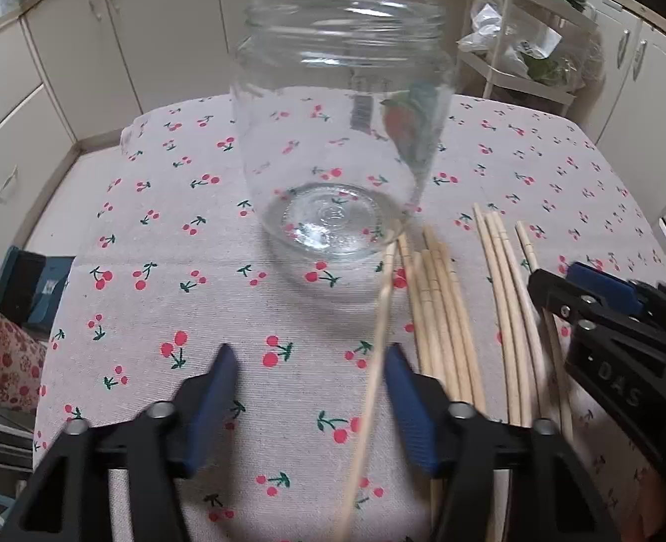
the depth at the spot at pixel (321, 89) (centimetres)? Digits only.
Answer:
8
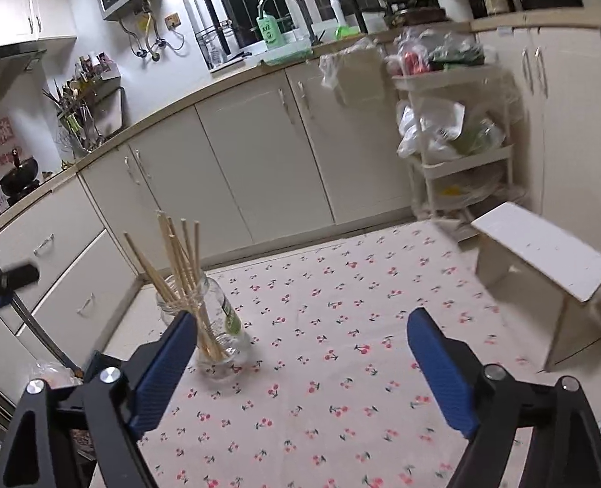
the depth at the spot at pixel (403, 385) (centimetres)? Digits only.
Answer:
25
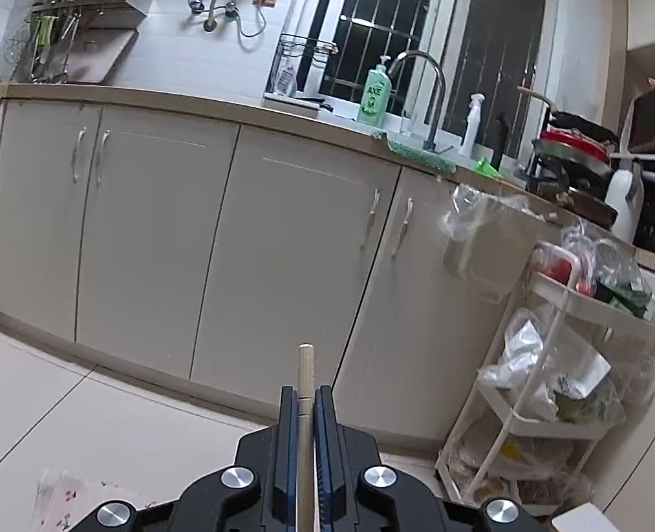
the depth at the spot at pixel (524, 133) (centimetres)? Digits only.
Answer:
151
